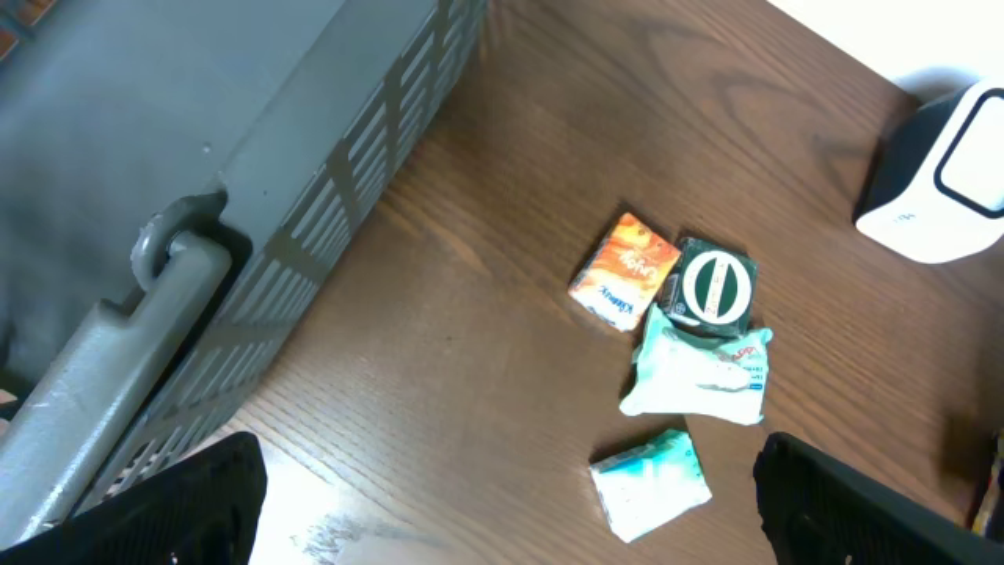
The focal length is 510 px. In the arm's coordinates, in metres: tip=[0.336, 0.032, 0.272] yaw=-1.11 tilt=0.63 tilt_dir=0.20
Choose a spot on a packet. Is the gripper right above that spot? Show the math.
Packet: at (702, 374)
Spot straight below the gripper: (430, 387)
Error right in the image ≈ 0.190 m
Error up in the image ≈ 0.013 m
Image right, in the arm's axes = (cos(yaw), sin(yaw)) = (cos(-1.11), sin(-1.11)) = (0.445, -0.896)
Image up, in the arm's axes = (-sin(yaw), cos(yaw)) = (0.896, 0.445)
Move = error right · image right + error up · image up = 0.190 · (0.445, -0.896) + 0.013 · (0.896, 0.445) = (0.096, -0.164) m
New position = tip + move = (0.336, 0.032) + (0.096, -0.164) = (0.432, -0.132) m
Length of the move = √(0.096² + (-0.164)²) = 0.190 m
Lined up (within 0.02 m)? 0.190 ≥ 0.02, so no
